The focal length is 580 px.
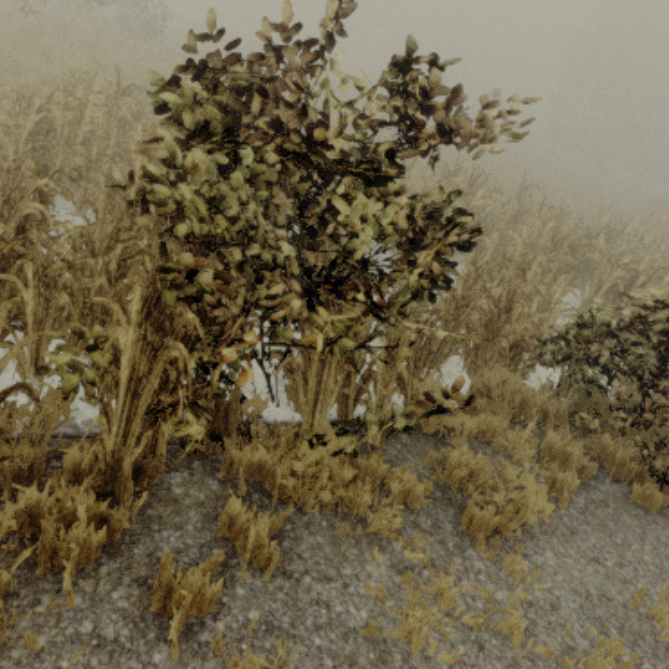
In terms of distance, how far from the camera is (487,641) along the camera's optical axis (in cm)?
450

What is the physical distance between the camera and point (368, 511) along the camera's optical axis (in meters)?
4.99

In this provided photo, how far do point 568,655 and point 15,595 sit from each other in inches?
148

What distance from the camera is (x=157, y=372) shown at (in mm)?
3871

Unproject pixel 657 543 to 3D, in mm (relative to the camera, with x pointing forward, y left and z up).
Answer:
(6224, -3190, -1989)

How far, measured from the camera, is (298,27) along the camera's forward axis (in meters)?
4.20

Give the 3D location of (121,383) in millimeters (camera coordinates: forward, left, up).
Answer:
(3898, 1413, -289)

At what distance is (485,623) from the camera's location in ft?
15.0

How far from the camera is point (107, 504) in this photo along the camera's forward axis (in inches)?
153

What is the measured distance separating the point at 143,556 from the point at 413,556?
2032 mm

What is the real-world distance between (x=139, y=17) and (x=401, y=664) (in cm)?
2733

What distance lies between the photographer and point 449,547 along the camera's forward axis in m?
5.13

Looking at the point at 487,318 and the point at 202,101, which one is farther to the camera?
the point at 487,318

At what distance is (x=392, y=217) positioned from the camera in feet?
14.0

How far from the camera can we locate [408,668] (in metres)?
4.10

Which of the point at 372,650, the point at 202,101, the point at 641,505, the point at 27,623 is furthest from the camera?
the point at 641,505

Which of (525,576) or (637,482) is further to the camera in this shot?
(637,482)

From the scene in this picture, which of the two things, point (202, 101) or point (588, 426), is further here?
point (588, 426)

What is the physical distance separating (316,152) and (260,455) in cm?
247

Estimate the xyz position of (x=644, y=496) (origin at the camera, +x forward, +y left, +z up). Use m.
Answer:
(6.69, -3.34, -1.67)

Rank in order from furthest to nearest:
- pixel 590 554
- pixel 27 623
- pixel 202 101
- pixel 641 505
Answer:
1. pixel 641 505
2. pixel 590 554
3. pixel 202 101
4. pixel 27 623

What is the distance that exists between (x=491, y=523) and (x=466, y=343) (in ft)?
12.0

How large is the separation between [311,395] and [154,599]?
230 cm
